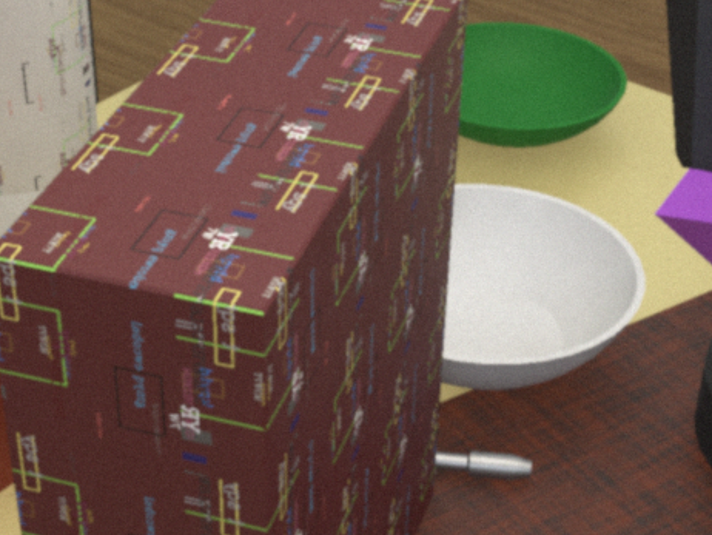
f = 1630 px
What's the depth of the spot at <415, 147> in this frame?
17.5in
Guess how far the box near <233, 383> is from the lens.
13.8in
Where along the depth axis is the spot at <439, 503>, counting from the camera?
22.8in
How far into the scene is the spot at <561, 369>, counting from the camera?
23.8in
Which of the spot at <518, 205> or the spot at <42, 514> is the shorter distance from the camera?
The spot at <42, 514>
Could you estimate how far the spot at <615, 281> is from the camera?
25.7in
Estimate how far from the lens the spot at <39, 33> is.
25.2in
